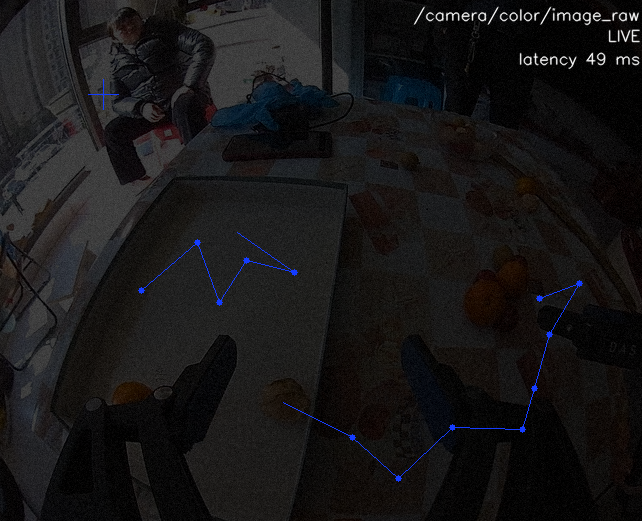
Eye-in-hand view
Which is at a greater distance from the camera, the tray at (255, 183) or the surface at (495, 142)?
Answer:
the surface at (495, 142)
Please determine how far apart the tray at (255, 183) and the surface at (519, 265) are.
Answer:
about 0.277 m
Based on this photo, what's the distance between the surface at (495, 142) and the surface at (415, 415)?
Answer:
about 0.419 m
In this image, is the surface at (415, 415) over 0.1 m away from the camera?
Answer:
yep
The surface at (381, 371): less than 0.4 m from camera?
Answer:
yep
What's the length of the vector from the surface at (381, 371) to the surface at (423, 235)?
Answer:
about 0.149 m
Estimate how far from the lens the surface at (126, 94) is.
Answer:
about 0.892 m
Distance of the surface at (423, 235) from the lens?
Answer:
about 0.261 m
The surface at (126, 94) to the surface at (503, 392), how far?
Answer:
about 1.680 m
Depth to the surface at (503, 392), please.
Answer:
about 0.158 m
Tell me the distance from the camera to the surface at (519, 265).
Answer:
about 0.197 m
